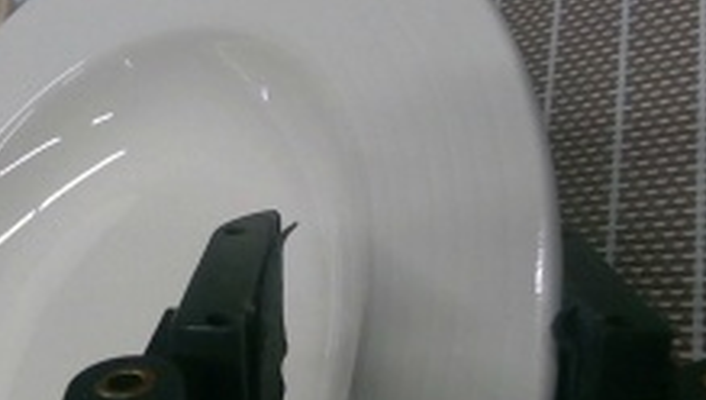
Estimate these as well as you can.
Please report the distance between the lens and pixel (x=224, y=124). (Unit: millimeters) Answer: Roughly 157 mm.
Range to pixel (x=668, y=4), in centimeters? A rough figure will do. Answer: Roughly 13 cm.
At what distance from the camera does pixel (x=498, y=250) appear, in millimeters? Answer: Roughly 76 mm.
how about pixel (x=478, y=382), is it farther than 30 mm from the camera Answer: Yes.
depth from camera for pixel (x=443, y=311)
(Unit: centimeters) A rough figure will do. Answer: Roughly 8 cm.
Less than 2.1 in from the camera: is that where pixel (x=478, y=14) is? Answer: No.
